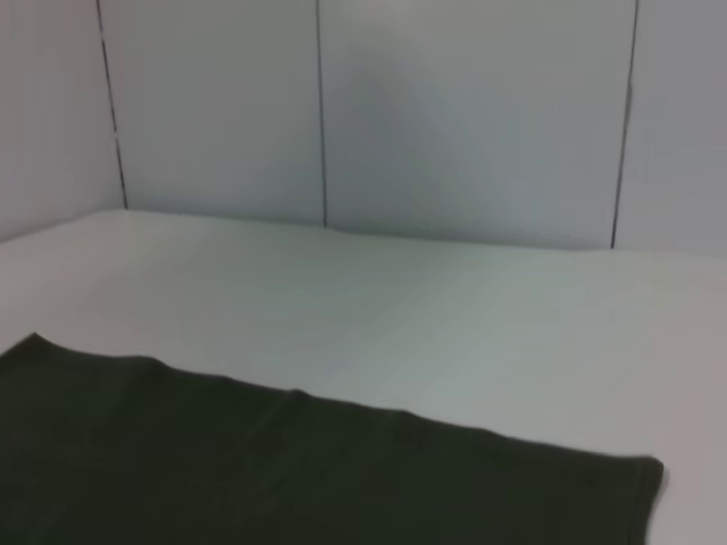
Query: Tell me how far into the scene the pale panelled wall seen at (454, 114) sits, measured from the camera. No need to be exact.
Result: ~87 cm
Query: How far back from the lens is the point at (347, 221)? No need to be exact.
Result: ~98 cm
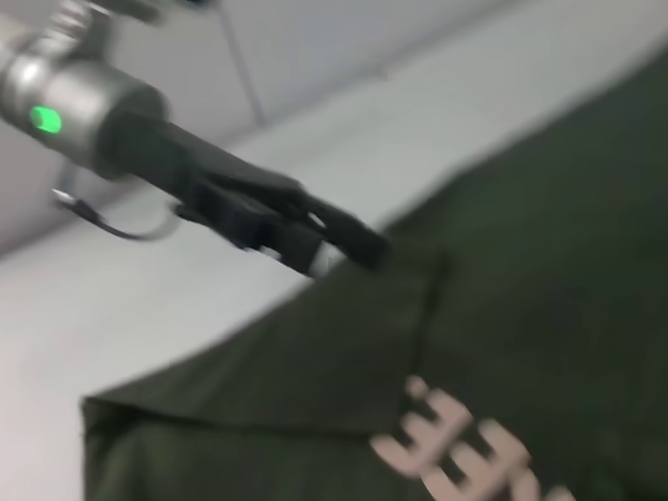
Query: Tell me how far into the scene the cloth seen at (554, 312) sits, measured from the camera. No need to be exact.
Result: ~47 cm
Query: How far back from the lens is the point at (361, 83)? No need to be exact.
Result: ~86 cm
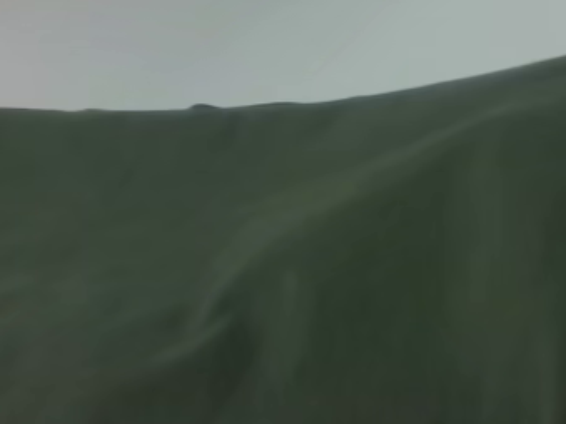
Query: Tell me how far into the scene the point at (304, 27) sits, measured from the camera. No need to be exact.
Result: ~52 cm
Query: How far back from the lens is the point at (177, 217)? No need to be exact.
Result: ~39 cm
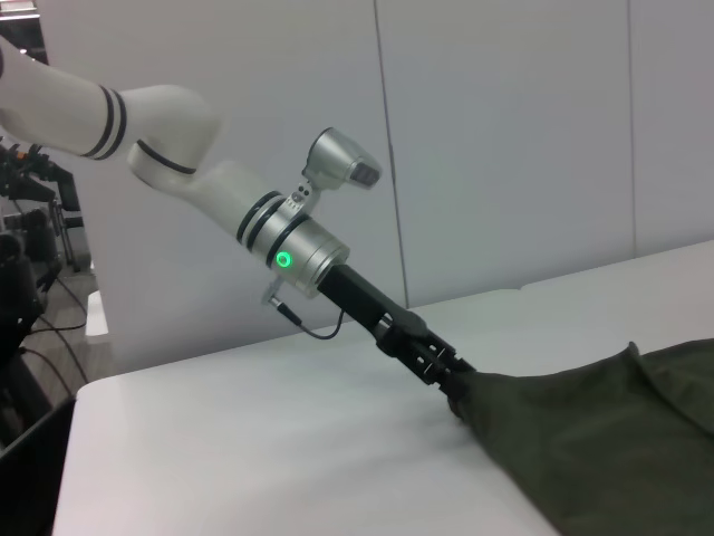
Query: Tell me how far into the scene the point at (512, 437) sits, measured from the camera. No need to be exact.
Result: ~55 cm
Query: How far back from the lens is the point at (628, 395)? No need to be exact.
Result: ~60 cm
